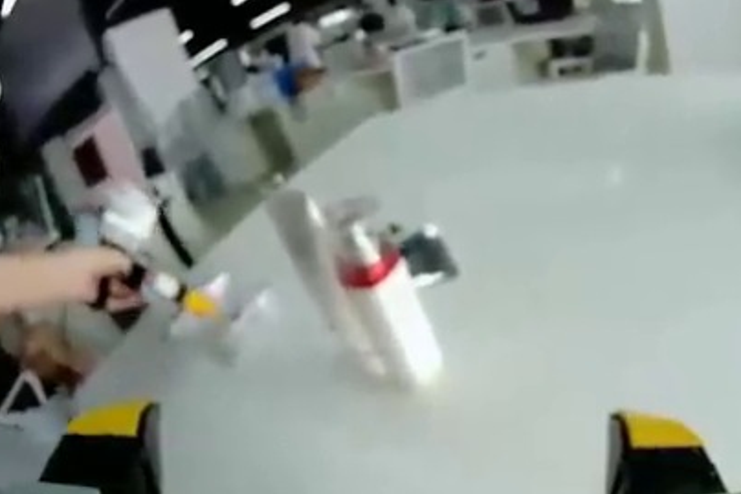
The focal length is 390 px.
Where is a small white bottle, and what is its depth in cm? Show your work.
Location: (384, 298)
Opposite edges: (355, 314), (416, 289)
Apparent size = √((416 - 355)² + (314 - 289)²) = 66 px
Physical size ≈ 4.7 cm
Distance = focal length · physical size / apparent size = 390 · 4.7 / 66 = 27.8 cm
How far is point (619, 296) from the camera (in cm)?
30.7
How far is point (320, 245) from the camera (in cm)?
26.9
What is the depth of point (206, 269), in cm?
67.6
